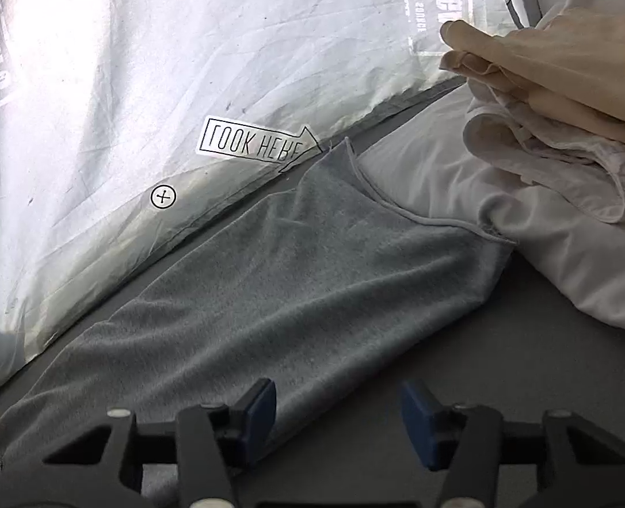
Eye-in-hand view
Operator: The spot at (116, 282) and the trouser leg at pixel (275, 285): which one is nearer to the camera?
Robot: The trouser leg at pixel (275, 285).
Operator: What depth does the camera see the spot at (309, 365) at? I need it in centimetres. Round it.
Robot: 26 cm.
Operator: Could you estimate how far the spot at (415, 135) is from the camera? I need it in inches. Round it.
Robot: 14 in.
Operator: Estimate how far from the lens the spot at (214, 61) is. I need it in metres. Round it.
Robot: 0.42 m.
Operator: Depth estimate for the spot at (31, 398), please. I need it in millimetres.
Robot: 352 mm.
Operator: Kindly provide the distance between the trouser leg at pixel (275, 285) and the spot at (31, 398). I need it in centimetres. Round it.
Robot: 29 cm.
